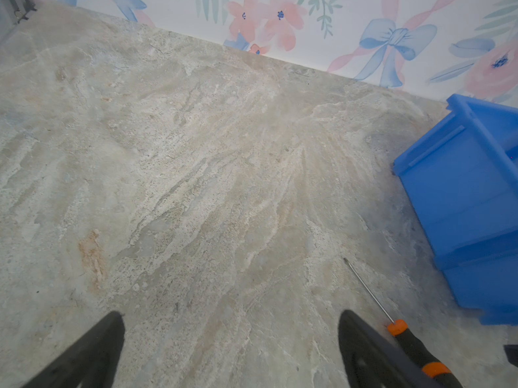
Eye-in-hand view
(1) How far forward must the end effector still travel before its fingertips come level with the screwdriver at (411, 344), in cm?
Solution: 6.9 cm.
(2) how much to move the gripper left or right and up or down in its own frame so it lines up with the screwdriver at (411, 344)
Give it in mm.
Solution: 178 mm right, then 135 mm down.
